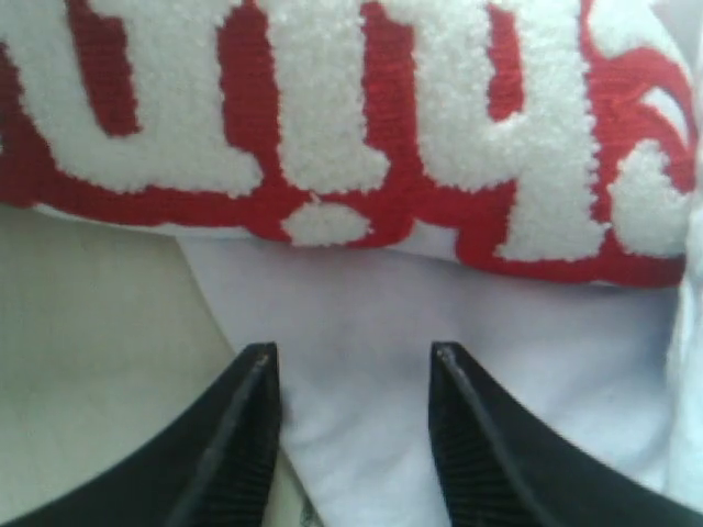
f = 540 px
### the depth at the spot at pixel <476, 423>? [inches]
approx. 3.3 inches

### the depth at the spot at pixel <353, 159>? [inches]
approx. 4.4 inches

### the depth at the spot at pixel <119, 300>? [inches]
approx. 5.2 inches

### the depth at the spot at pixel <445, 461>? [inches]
approx. 4.1 inches

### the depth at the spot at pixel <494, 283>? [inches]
approx. 5.7 inches

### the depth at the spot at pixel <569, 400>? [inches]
approx. 5.4 inches

